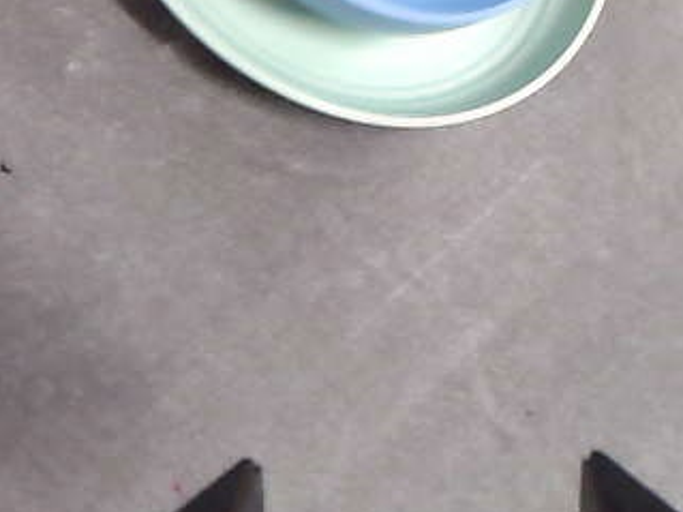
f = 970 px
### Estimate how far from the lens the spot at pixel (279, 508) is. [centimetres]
Maybe 30.6cm.

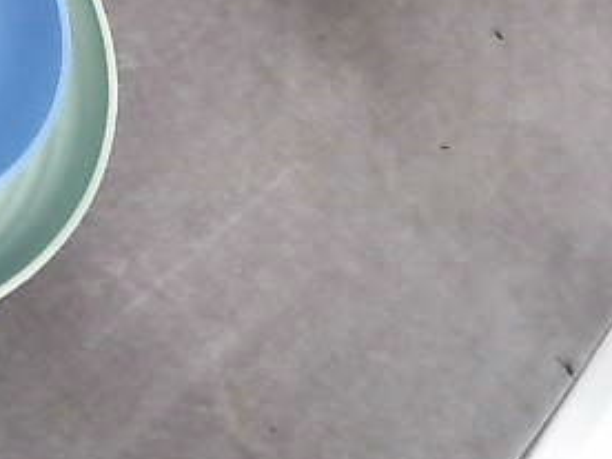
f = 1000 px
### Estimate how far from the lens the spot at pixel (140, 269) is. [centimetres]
Maybe 34.6cm.

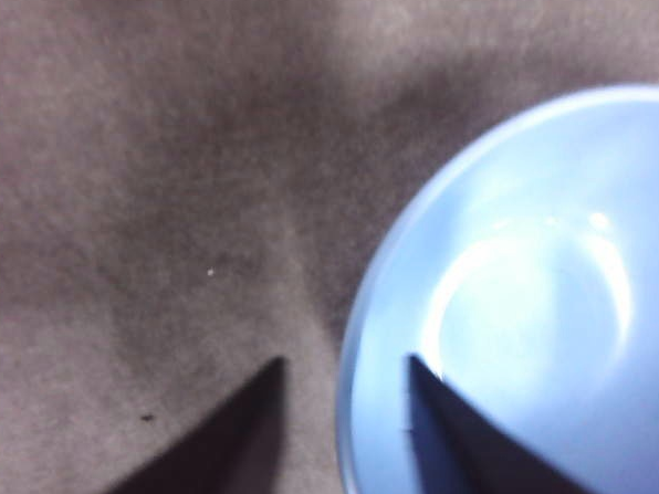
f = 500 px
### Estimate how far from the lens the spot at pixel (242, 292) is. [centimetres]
Maybe 15.5cm.

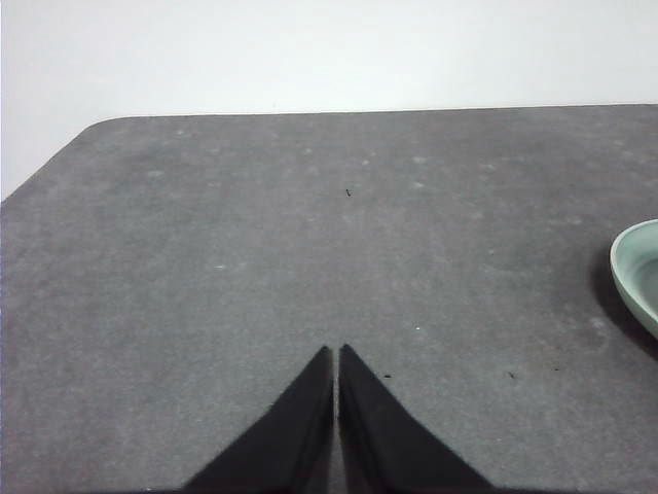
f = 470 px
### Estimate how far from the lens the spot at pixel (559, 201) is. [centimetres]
Maybe 46.3cm.

